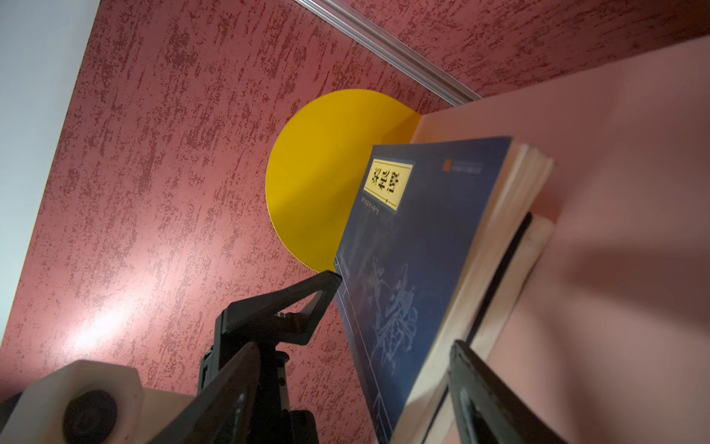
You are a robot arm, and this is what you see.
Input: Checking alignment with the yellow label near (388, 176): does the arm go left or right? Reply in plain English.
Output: In the photo, the yellow label near (388, 176) is found to the right of the gripper.
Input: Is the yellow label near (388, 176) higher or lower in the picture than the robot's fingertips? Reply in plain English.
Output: The yellow label near (388, 176) is higher in the picture.
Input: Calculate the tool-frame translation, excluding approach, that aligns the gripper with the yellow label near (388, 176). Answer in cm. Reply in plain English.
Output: To line the gripper up with the yellow label near (388, 176) in its own frame, it should move 3.3 cm right and 2.4 cm up.
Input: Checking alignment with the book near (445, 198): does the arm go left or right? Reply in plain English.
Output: In the photo, the book near (445, 198) is found to the right of the gripper.
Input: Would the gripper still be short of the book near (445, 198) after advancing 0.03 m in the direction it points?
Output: Yes
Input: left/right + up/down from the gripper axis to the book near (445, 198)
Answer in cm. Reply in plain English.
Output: The alignment correction needed for the book near (445, 198) in the gripper's own frame is 4.6 cm right and 4.1 cm up.
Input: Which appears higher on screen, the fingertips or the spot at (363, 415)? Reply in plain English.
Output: The fingertips are higher in the image.
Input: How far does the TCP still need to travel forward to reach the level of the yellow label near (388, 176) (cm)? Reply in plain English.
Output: Projected onto the approach axis, the distance from the fingertips to the yellow label near (388, 176) comes to 13.0 cm.
